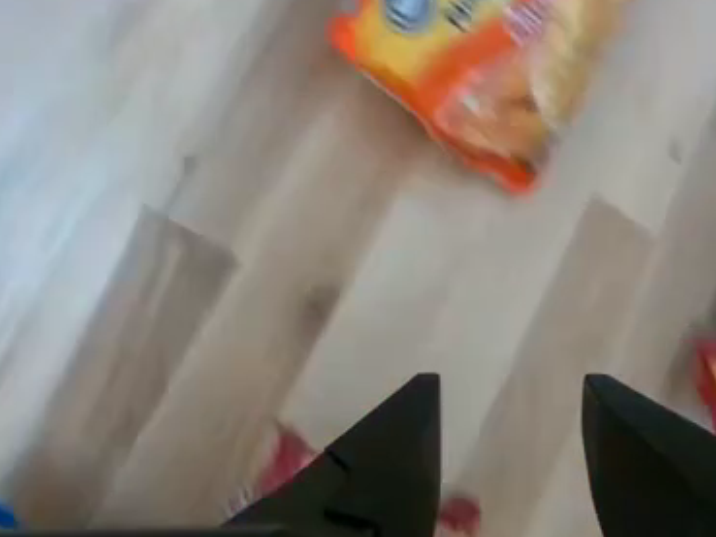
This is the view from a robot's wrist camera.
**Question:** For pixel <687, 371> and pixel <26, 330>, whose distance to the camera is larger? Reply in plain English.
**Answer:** Looks like pixel <687, 371>.

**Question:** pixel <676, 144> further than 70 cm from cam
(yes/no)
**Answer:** no

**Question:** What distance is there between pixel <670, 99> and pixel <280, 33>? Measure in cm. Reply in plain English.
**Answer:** I'd say 20.8 cm.

